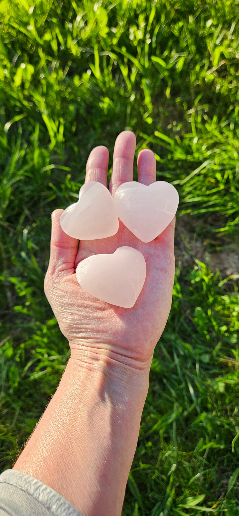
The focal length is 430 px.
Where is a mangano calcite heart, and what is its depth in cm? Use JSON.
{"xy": [113, 276], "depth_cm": 32.7}
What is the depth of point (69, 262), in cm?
34.5
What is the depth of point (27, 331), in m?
0.404
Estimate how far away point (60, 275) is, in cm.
33.7
